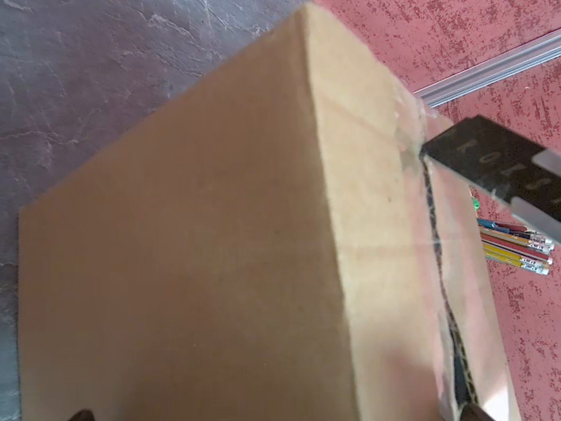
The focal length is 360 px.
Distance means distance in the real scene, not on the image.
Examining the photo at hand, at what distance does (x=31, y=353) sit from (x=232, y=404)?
119mm

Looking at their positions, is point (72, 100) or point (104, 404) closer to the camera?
point (104, 404)

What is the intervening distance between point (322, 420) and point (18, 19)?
0.741ft

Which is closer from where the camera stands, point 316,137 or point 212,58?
point 316,137

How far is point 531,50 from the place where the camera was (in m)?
0.674

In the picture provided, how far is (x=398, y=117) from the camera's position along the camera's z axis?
0.317 ft

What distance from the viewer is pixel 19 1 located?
187 millimetres

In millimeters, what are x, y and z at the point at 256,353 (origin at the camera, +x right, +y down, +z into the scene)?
(-5, 26, 69)

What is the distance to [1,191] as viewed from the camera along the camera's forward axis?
0.162 metres

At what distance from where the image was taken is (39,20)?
0.192 m

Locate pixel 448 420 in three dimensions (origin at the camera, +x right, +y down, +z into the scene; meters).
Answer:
(0.039, 0.046, 0.083)

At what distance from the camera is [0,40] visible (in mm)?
176

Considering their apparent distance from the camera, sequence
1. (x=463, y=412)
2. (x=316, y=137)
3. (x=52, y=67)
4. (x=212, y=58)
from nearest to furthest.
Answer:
(x=316, y=137)
(x=463, y=412)
(x=52, y=67)
(x=212, y=58)

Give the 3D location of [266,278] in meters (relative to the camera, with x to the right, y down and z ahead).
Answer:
(-0.003, 0.012, 0.068)

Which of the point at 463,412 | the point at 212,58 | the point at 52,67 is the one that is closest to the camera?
the point at 463,412

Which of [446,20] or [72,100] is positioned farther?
[446,20]

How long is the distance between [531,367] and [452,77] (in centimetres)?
53.6

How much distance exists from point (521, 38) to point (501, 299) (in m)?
0.446

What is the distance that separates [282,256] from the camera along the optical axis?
66mm

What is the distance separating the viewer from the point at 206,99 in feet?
0.275

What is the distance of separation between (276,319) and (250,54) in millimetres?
51

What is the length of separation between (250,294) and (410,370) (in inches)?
1.40

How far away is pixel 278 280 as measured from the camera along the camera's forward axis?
0.066 m
